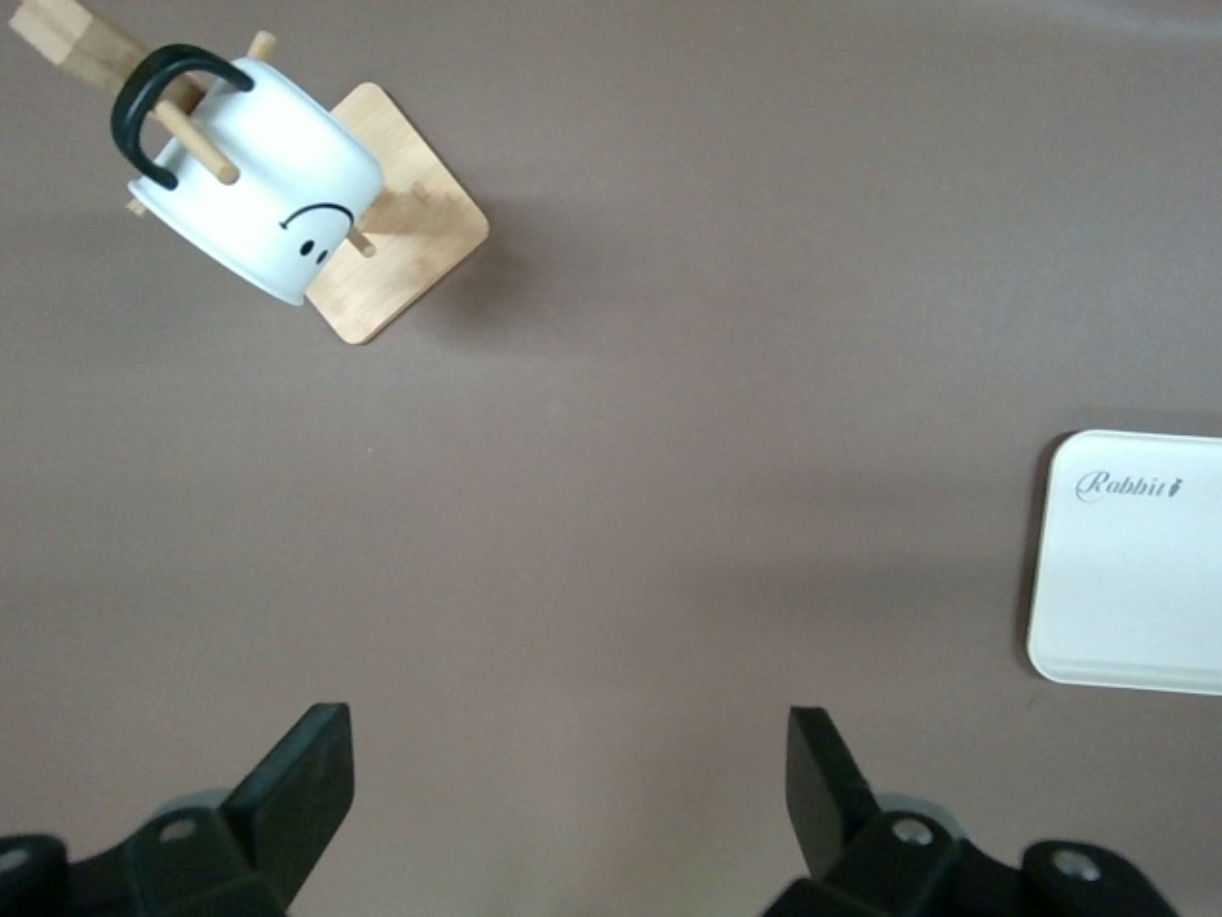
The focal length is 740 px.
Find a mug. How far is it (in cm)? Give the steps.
Position in the image: (273, 224)
Endpoints: (182, 236), (292, 82)
Size in pixels = √((292 - 182)² + (236 - 82)²) = 189 px
Real size ≈ 9.0 cm
Depth = focal length × real size / size in pixels = 740 × 9.0 / 189 = 35.2 cm
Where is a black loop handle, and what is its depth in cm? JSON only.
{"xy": [167, 62], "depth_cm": 31.0}
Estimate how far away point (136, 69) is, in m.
0.31
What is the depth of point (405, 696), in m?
0.68
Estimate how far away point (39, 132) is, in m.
0.64
